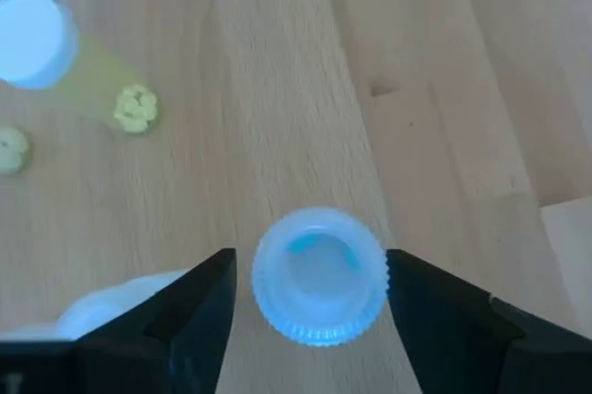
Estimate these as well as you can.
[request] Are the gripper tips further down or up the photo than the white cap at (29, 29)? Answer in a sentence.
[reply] In the photo, the gripper tips appear further down.
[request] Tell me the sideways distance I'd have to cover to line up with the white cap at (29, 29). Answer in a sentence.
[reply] Compared with the fingertips, the white cap at (29, 29) sits off to the side by 8.2 cm to the left.
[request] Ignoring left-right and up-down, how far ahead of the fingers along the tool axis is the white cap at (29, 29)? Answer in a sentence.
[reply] The remaining forward travel before the fingers are even with the white cap at (29, 29) is 1.6 cm.
